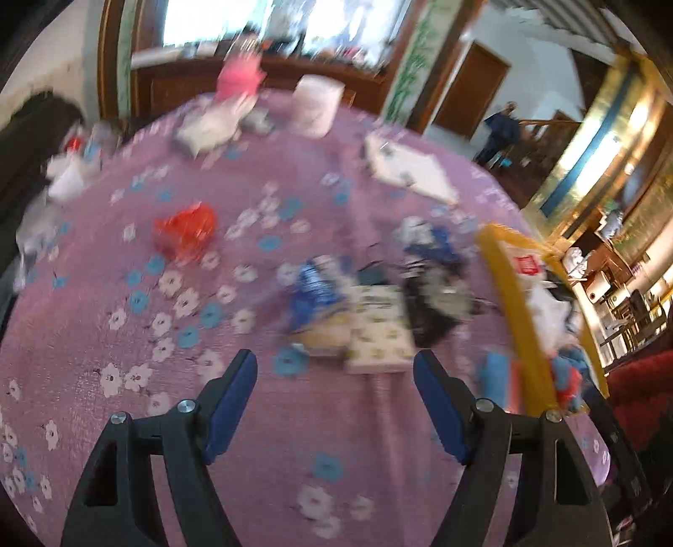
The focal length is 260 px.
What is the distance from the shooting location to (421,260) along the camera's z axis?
1.003 ft

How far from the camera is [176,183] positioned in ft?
0.901

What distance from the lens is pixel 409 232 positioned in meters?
0.298

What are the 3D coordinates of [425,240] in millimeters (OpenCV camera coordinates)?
(108, -53, 294)

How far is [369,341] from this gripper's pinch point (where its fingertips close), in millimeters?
69

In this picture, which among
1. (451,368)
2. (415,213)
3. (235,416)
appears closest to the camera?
(235,416)

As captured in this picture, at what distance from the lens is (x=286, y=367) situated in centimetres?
19.0

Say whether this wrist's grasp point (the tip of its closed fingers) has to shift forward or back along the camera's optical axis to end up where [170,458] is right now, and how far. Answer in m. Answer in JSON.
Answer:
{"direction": "back", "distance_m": 0.084}

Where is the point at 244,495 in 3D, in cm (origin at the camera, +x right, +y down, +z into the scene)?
(-6.2, 14.3, 12.3)

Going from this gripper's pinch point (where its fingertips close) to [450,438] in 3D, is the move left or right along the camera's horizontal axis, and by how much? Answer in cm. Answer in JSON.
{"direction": "right", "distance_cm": 3.7}

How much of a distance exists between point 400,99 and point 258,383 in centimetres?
142.4

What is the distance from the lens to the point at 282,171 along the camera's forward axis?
0.344 metres

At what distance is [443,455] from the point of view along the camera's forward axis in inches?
6.81

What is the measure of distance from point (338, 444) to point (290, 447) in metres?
0.036

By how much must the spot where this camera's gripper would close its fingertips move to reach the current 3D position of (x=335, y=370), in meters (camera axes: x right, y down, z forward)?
(0.000, 0.034, 0.070)

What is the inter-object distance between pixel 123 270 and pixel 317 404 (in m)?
0.219

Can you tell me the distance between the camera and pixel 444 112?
3686mm

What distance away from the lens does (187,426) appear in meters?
0.060

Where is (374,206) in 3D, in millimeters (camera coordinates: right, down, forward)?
(55, -108, 349)

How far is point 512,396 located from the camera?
204mm

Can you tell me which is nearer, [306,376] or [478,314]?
[306,376]

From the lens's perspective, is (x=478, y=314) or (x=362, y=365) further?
(x=478, y=314)

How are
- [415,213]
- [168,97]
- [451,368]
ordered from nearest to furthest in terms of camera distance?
[451,368]
[415,213]
[168,97]

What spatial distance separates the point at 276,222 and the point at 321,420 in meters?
0.208

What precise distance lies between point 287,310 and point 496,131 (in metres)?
3.269

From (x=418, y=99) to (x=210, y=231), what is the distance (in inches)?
53.14
